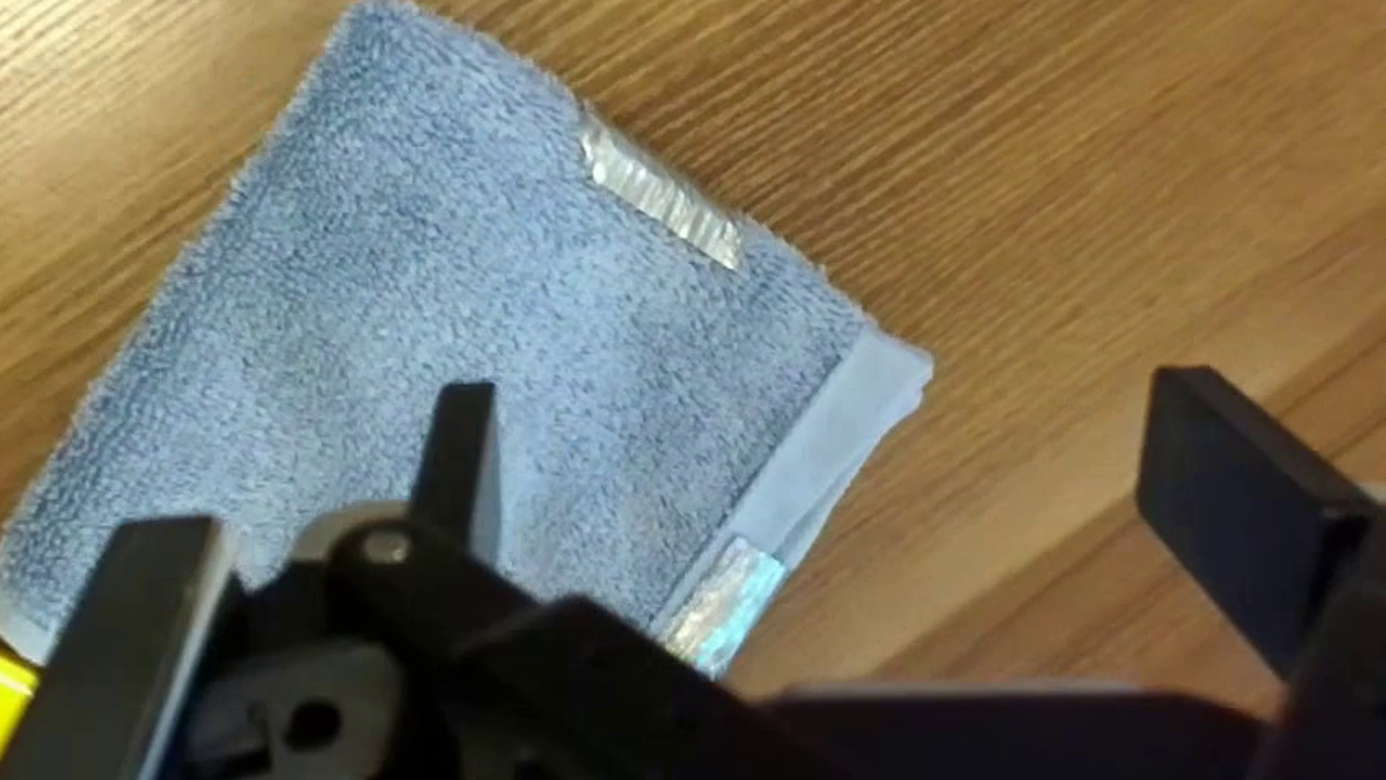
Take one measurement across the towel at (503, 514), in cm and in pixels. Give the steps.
True size ~ 17.2 cm
Edge pixels: (164, 282), (724, 665)
Size in the image = sqrt((724 - 164)**2 + (665 - 282)**2) = 678 px
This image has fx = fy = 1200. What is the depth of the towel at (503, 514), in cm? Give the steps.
Depth = focal length * true size / size in the image = 1200 * 17.2 / 678 = 30.4 cm
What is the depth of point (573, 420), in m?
0.297
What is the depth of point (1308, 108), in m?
0.333
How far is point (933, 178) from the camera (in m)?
0.318
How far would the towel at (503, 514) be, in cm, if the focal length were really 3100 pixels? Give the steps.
Depth = focal length * true size / size in the image = 3100 * 17.2 / 678 = 78.6 cm
